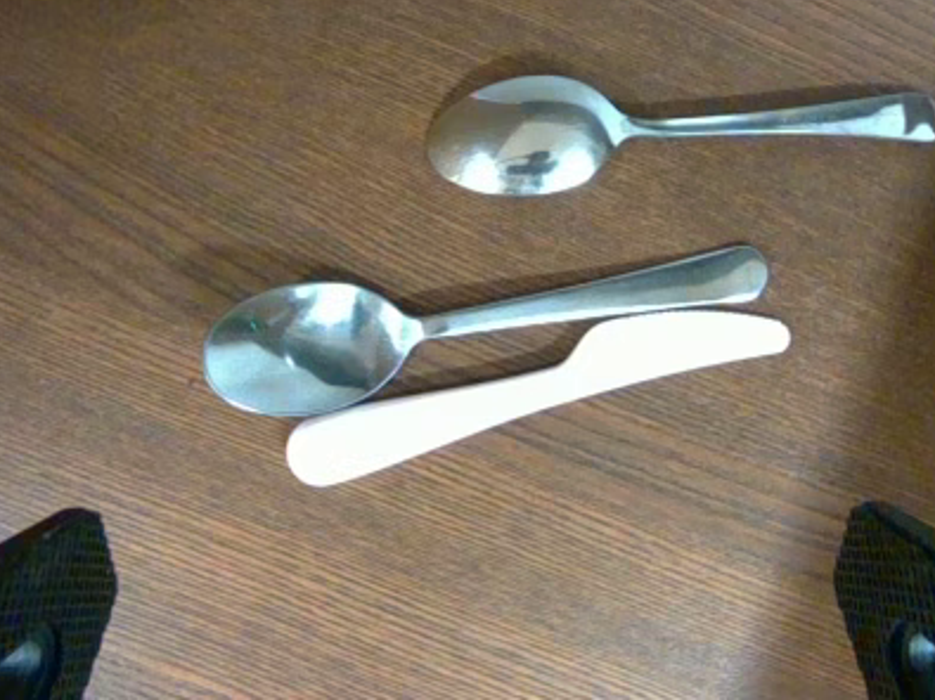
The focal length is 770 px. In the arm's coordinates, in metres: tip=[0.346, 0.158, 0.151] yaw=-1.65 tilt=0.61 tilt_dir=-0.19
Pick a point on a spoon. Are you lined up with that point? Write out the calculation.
Spoon: pixel (529, 135)
Where the gripper would land if it went straight down: (438, 451)
Offset right in the image ≈ 0.029 m
Offset up in the image ≈ 0.108 m
Image right, in the arm's axes = (cos(yaw), sin(yaw)) = (cos(-1.65), sin(-1.65)) = (-0.079, -0.997)
Image up, in the arm's axes = (-sin(yaw), cos(yaw)) = (0.997, -0.079)
Move = offset right × image right + offset up × image up = 0.029 × (-0.079, -0.997) + 0.108 × (0.997, -0.079) = (0.105, -0.037) m
Target = tip + move = (0.346, 0.158) + (0.105, -0.037) = (0.451, 0.121) m
Distance to move = √(0.105² + (-0.037)²) = 0.111 m
Lined up (within 0.02 m)? 0.111 ≥ 0.02, so no
